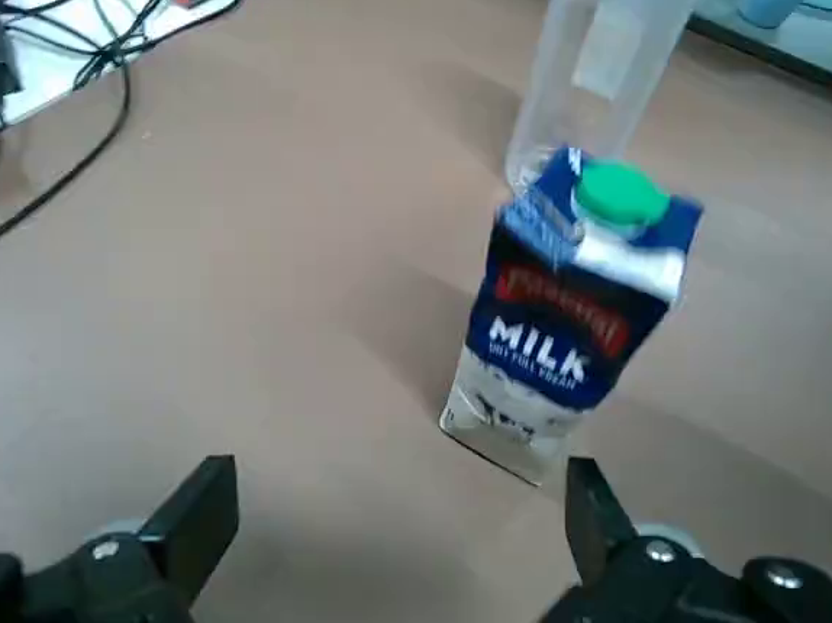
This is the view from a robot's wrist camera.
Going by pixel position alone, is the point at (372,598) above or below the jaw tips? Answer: below
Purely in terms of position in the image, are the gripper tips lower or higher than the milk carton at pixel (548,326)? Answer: lower
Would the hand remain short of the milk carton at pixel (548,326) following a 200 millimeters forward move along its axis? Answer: no
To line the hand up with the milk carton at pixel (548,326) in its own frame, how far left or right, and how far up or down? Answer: right: 5.3 centimeters, up: 2.3 centimeters
